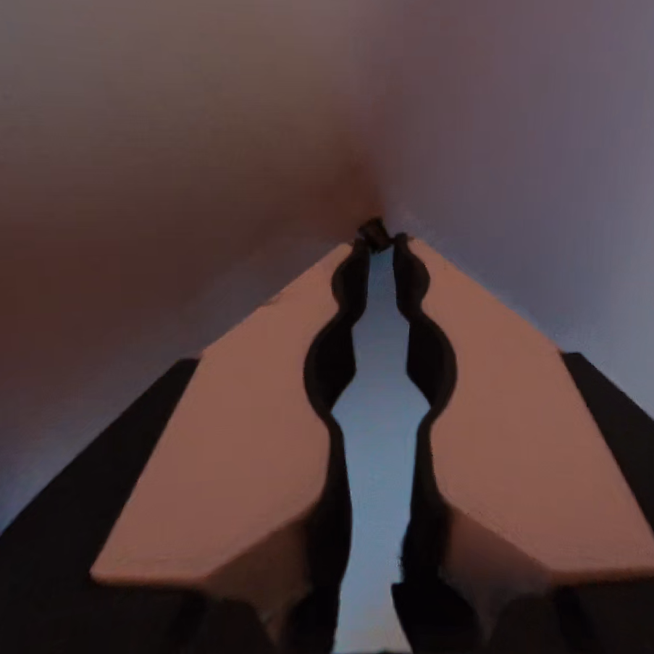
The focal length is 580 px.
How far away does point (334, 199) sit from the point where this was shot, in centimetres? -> Approximately 15.3 cm
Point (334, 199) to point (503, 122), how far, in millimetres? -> Approximately 53 mm
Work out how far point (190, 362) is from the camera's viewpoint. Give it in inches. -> Approximately 3.9 in
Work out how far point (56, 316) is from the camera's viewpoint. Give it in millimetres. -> Approximately 149 mm
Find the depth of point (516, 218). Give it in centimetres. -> Approximately 16.2 cm
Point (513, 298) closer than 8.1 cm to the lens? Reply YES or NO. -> NO
